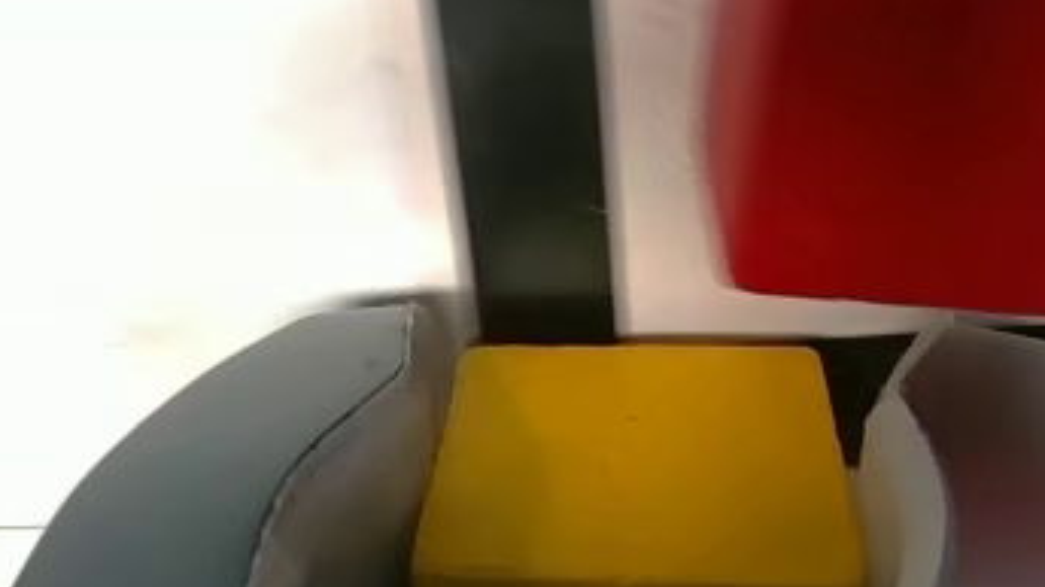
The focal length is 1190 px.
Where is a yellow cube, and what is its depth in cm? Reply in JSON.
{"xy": [636, 536], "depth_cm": 11.0}
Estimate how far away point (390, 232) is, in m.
0.140
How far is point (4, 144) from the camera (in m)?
0.140
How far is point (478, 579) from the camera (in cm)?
10.9
